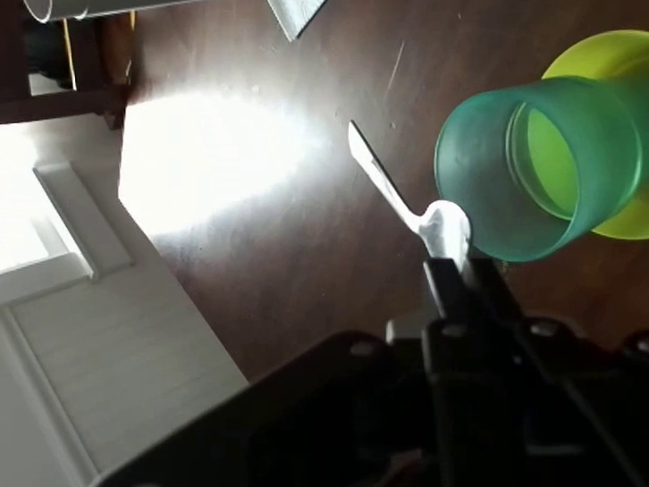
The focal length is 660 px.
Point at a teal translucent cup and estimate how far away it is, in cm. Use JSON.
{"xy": [536, 180], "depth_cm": 38.1}
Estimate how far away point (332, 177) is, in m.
0.670
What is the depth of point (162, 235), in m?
1.048
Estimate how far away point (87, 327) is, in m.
1.657
